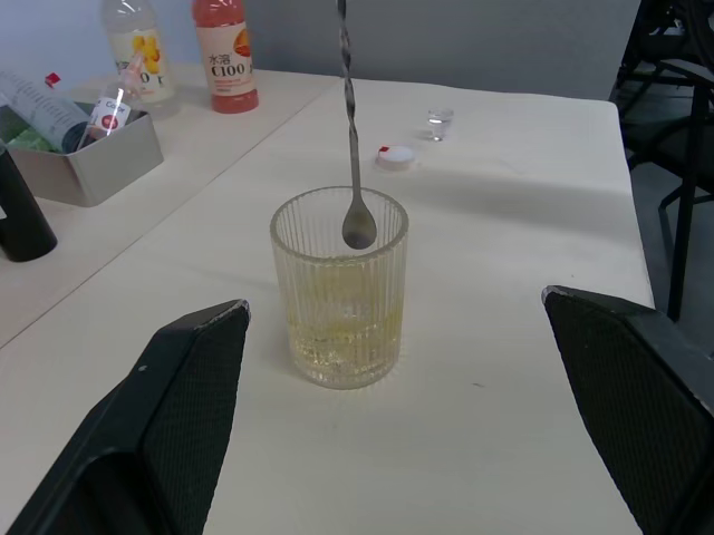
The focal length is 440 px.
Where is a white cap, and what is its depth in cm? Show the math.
Pixel: (393, 158)
Edge pixels: (377, 158), (414, 158)
Span in the image = 414 - 377 = 37 px
Actual span ≈ 3.9 cm
Depth = focal length · actual span / span in the image = 440 · 3.9 / 37 = 46.4 cm
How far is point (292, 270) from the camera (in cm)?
21.8
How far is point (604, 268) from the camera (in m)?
0.33
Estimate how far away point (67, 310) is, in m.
0.31
